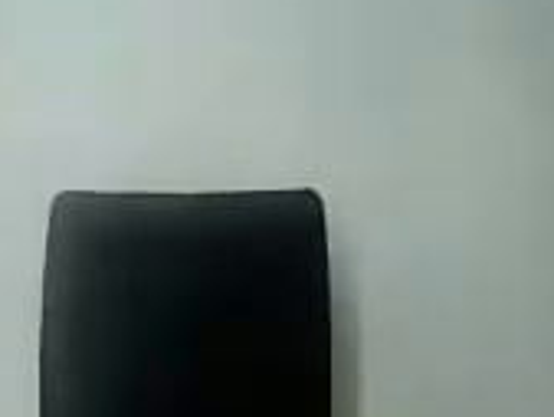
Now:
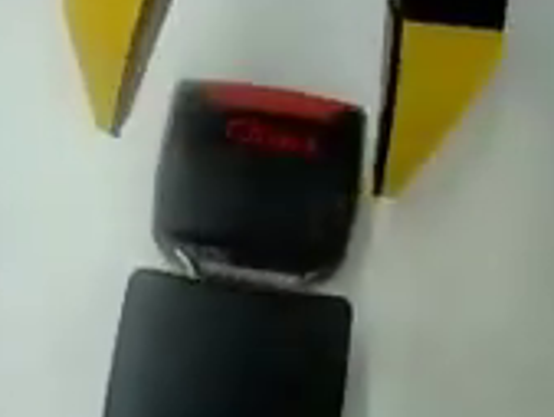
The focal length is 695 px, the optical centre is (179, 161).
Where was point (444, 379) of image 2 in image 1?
[450, 307]
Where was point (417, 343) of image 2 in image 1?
[416, 267]
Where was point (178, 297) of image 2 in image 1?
[126, 217]
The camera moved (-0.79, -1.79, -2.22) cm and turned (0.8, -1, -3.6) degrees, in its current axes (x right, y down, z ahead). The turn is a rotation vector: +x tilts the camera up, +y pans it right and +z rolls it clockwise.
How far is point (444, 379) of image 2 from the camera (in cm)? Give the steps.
Same point in image 1: (450, 307)
Lens distortion: too large to triangulate
Depth by eye ≈ 16.4 cm
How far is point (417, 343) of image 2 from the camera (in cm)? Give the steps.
Same point in image 1: (416, 267)
Lens distortion: too large to triangulate
Depth by eye ≈ 16.9 cm
